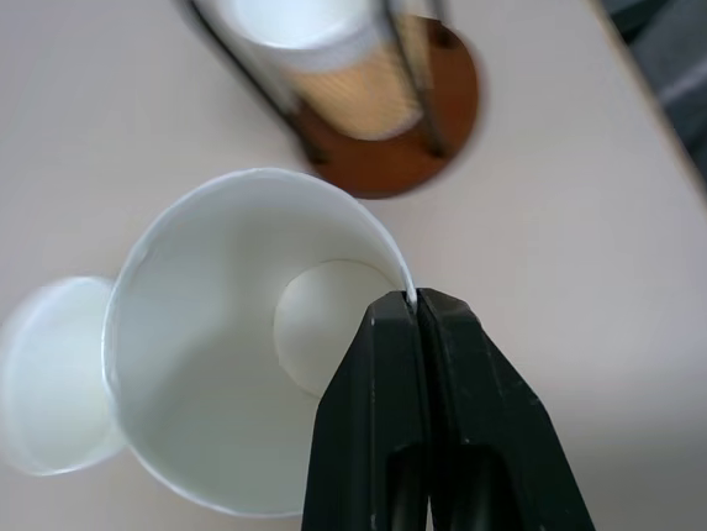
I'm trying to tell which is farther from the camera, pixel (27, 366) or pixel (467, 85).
pixel (467, 85)

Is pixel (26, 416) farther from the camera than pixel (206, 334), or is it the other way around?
pixel (26, 416)

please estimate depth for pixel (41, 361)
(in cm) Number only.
20.6

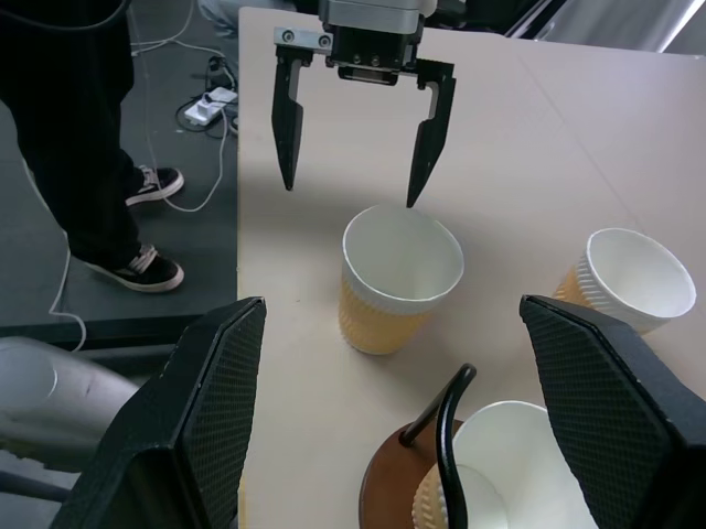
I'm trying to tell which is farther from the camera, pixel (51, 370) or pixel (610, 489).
pixel (51, 370)

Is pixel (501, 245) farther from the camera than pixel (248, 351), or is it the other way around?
pixel (501, 245)

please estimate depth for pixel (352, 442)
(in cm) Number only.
27.6

